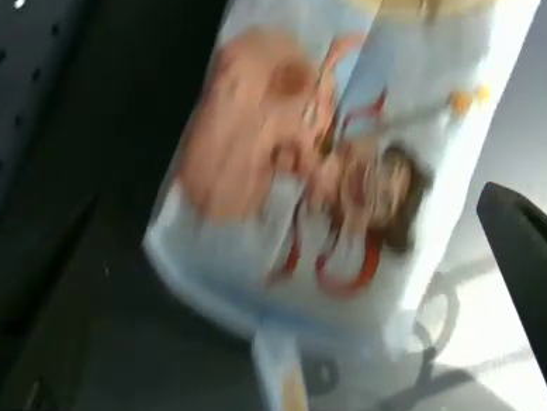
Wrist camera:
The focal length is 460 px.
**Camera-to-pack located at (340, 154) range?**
10.8 cm

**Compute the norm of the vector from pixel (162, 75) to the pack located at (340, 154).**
15.8 cm

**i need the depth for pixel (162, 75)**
23.7 cm

